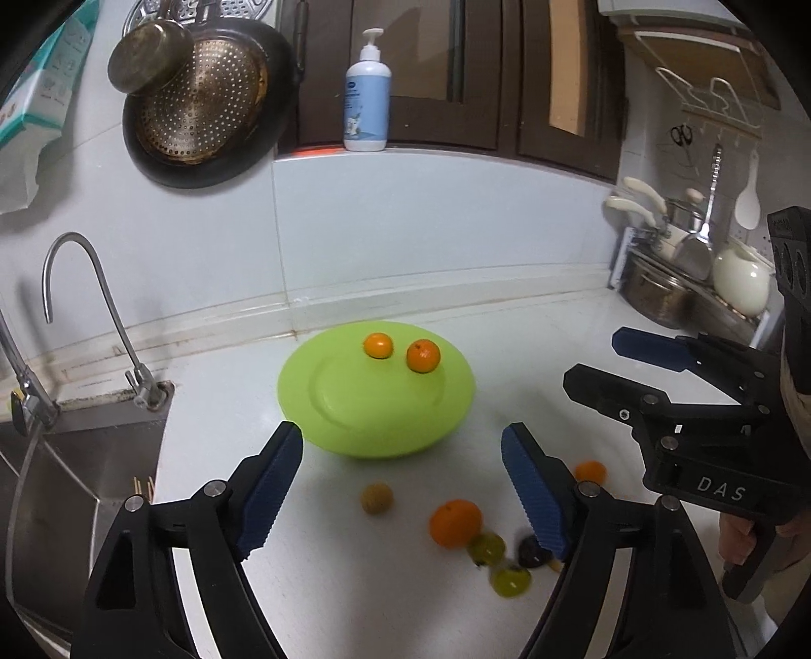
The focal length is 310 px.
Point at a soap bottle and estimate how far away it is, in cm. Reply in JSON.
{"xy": [368, 94], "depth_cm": 29.8}
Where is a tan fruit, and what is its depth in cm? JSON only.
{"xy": [376, 498], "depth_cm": 22.5}
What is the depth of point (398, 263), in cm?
45.4
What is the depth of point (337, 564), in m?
0.193
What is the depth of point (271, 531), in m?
0.209
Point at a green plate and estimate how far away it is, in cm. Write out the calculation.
Location: (355, 421)
Opposite edges: (276, 390), (475, 390)
Size in pixels = 475 − 276 = 199 px
Physical size ≈ 21.8 cm
Depth = focal length × physical size / size in pixels = 310 × 21.8 / 199 = 34.0 cm
